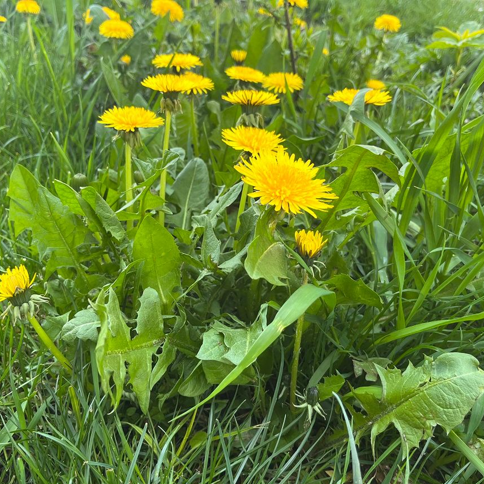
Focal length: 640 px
How wide must the gripper open to fit around the broad green leaf located at x=425, y=398? [cm] Answer: 3.7 cm.
At what distance from the camera does the dandelion located at x=23, y=303 appear? [cm] Answer: 32.3 cm.
